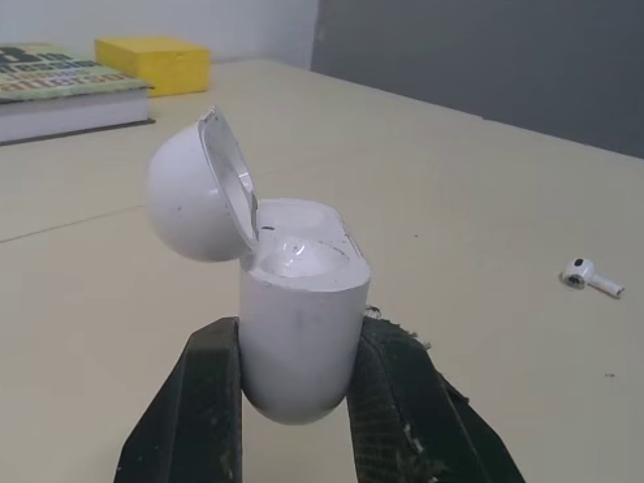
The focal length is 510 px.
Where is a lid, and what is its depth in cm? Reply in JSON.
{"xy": [201, 201], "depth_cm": 7.4}
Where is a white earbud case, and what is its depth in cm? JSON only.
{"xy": [295, 323], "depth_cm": 7.7}
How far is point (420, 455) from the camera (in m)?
0.061
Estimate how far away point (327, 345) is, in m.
0.079
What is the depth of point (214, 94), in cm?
61.2
